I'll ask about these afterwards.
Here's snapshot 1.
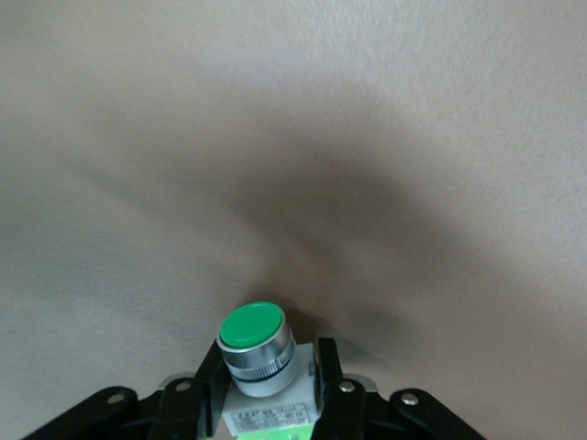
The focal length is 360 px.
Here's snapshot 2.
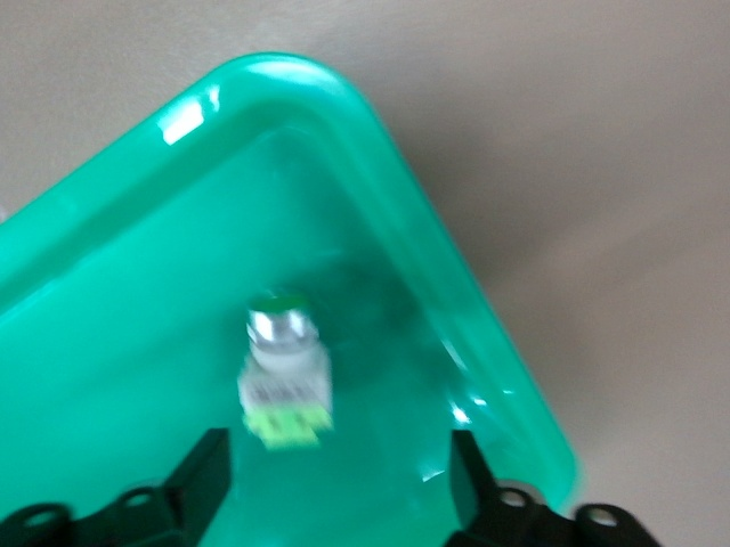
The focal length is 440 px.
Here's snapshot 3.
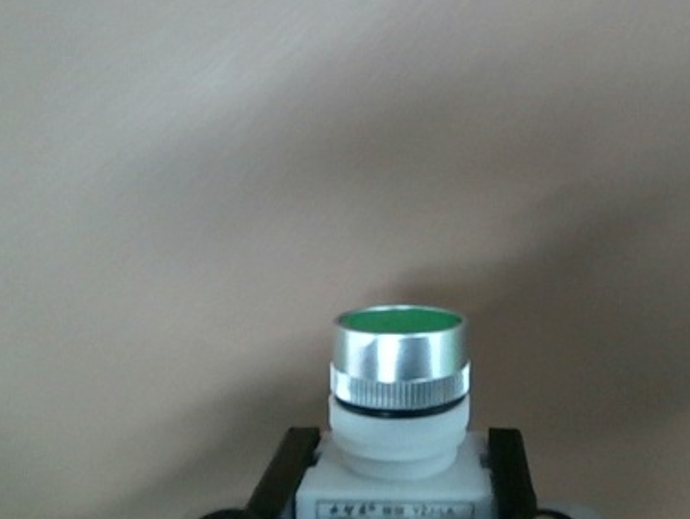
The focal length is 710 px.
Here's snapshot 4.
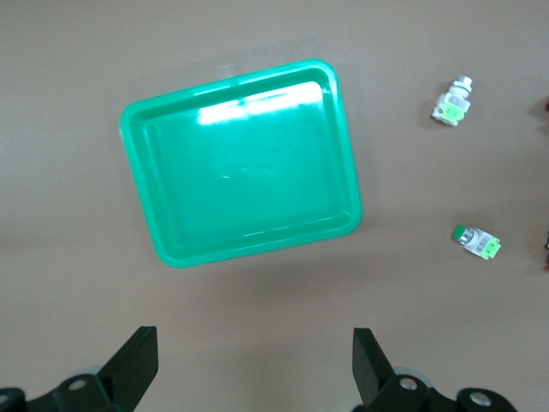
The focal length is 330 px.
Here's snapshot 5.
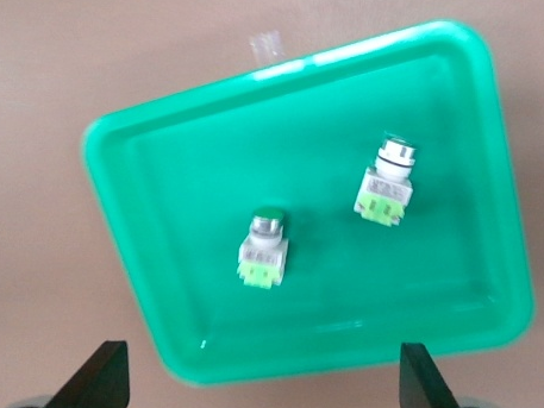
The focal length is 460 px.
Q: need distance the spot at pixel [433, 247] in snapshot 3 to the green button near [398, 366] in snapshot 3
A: Around 0.06 m.
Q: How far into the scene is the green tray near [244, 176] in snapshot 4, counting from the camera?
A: Its depth is about 0.54 m.
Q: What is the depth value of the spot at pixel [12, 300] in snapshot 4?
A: I'd estimate 0.60 m.
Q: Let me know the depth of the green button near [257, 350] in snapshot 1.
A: It's 0.13 m away.
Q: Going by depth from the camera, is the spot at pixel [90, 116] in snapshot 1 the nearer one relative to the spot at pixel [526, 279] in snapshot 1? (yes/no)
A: Yes.
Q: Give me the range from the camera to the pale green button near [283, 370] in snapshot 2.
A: 0.19 m or so.
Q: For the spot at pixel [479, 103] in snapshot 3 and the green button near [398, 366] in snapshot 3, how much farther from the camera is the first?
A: Something like 0.04 m.
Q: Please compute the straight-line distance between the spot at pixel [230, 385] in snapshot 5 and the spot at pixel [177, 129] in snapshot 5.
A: Looks like 0.27 m.
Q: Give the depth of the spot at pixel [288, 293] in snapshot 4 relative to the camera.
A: Maybe 0.58 m.
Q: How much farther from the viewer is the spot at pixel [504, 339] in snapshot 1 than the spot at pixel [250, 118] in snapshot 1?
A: Roughly 0.04 m farther from the camera.
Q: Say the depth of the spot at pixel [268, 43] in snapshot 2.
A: About 0.16 m from the camera.
